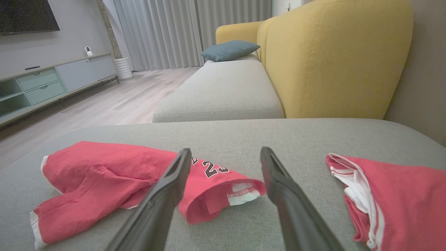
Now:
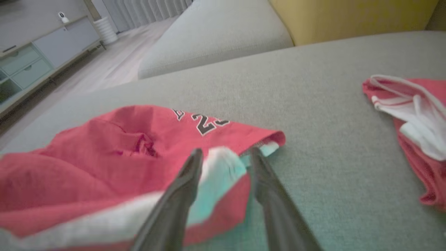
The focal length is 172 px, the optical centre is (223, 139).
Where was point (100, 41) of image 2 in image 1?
[116, 76]
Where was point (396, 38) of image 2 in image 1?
[357, 124]
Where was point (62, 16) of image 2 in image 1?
[87, 50]
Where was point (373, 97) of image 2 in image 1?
[331, 166]
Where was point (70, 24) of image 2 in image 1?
[94, 58]
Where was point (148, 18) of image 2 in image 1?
[163, 65]
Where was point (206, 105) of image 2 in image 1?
[215, 155]
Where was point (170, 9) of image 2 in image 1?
[184, 61]
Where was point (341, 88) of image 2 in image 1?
[312, 157]
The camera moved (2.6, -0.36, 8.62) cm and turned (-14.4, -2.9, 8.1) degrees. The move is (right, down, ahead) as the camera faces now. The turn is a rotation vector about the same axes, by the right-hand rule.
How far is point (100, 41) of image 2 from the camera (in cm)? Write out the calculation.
Match in image 1: (116, 76)
Lens distortion: small
Corrected for the turn = (116, 76) rotated by (14.4, 2.9, -8.1) degrees = (104, 42)
Parallax in x = 104 − 100 = 4 px, too small to triangulate
Depth by eye ≈ 255.6 cm
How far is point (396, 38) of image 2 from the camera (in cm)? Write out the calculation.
Match in image 1: (357, 124)
Lens distortion: too large to triangulate
Depth by eye ≈ 29.9 cm
